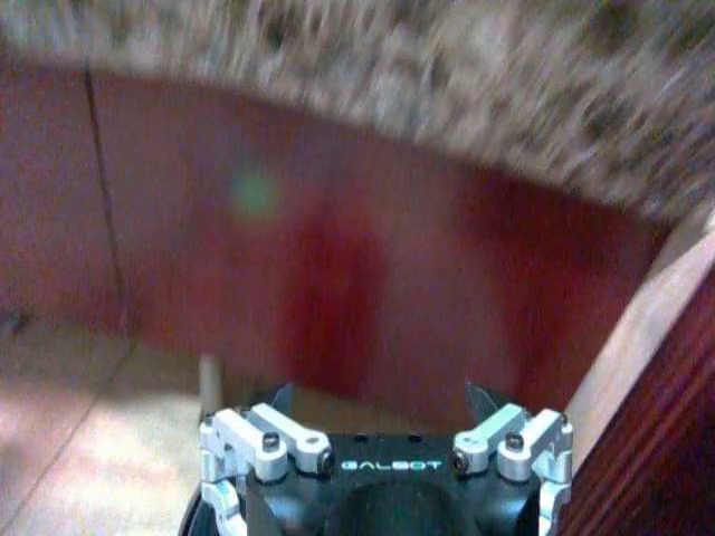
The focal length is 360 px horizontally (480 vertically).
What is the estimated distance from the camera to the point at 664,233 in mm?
440
